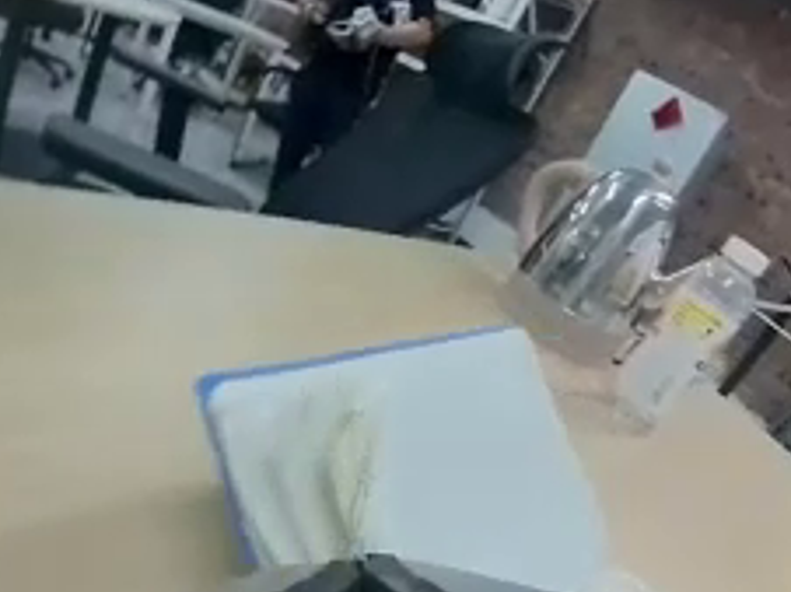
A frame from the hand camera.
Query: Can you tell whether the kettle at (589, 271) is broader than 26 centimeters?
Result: No.
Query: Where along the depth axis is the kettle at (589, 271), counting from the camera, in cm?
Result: 54.1 centimeters.
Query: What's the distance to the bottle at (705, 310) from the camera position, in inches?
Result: 16.1 inches.
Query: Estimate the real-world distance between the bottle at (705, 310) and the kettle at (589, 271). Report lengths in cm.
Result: 14.7 centimeters.
